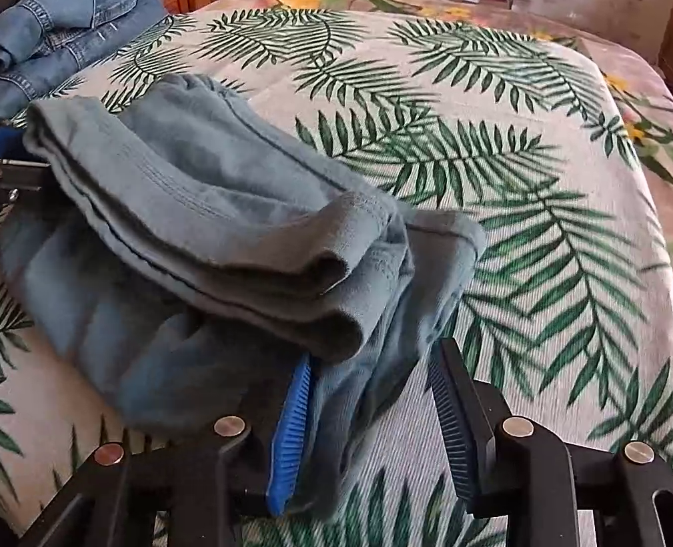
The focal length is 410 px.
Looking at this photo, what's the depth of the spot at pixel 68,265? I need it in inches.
About 6.0 inches
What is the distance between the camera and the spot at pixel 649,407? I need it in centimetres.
About 11.4 centimetres
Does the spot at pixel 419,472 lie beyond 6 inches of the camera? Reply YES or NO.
NO
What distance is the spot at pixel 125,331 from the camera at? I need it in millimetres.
About 137 millimetres
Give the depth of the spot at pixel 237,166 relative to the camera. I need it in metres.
About 0.190 metres
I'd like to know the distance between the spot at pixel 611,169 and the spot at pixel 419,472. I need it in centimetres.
About 19.9 centimetres
